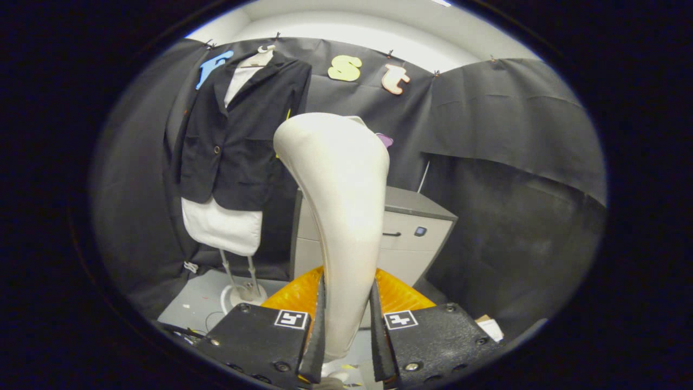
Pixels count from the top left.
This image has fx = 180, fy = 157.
Is the stand at (240, 287) further back in the scene than the jacket at (239, 141)?
=> Yes.
what depth is the grey cabinet at (411, 233) at
=> The grey cabinet at (411, 233) appears at a camera distance of 0.545 m.
Camera-to-surface at (392, 89) range?
=> From the viewpoint of this photo, the surface at (392, 89) is 0.860 m away.
Which sits in front relative to the camera, the surface at (413, 89) or the surface at (268, 156)?
=> Checking the surface at (413, 89) against the surface at (268, 156), the one with less depth is the surface at (268, 156).
I'm trying to figure out how much farther back the surface at (416, 176) is than the surface at (358, 268). Any idea?
=> The additional distance from the camera to the surface at (416, 176), beyond the surface at (358, 268), is 0.973 m.
Does the surface at (380, 327) lie farther from the camera than the surface at (414, 299)?
=> No.
distance the jacket at (239, 141) and the grey cabinet at (411, 233)
=> In the real scene, the jacket at (239, 141) and the grey cabinet at (411, 233) are separated by 0.616 m, point to point.
